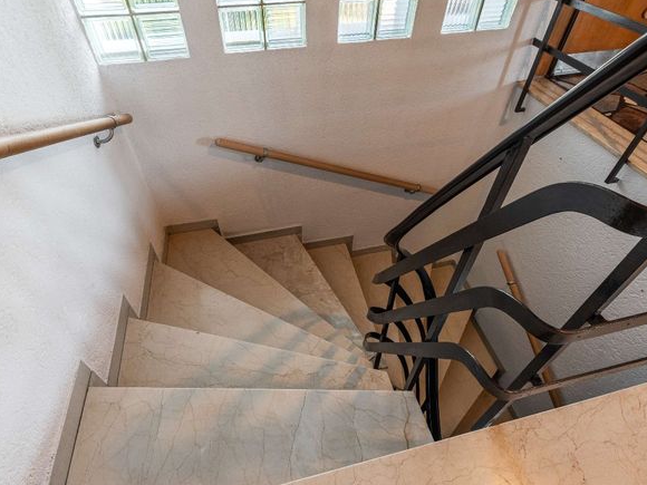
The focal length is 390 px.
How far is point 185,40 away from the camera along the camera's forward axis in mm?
1649

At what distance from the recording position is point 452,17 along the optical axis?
1.86 m

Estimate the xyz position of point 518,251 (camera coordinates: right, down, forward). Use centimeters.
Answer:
(128, 3, 261)

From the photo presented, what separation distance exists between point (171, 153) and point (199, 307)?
0.84 metres

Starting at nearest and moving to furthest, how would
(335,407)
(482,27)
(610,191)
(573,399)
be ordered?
(610,191), (335,407), (482,27), (573,399)

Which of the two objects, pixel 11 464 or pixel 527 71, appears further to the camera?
pixel 527 71

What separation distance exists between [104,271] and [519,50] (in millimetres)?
2342

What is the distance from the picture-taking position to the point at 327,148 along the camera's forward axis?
229 centimetres

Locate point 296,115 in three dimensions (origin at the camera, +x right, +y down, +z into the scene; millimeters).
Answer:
(-153, -713, 2057)

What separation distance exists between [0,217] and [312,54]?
1.46m

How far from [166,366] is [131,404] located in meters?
0.30

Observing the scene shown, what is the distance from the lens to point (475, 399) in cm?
272

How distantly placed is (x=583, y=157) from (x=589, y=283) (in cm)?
65

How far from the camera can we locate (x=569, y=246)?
2151mm

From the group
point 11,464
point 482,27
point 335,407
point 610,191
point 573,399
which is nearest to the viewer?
point 610,191

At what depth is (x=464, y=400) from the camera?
2777 millimetres

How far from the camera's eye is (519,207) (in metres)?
0.64

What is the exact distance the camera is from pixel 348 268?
2.97 meters

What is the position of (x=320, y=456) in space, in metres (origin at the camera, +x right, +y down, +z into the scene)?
(-0.01, 0.62, 1.24)

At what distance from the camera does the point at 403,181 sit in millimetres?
2644

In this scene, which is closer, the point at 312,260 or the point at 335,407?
the point at 335,407

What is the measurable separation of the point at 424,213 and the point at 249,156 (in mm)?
1355

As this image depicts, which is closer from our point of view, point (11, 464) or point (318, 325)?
point (11, 464)
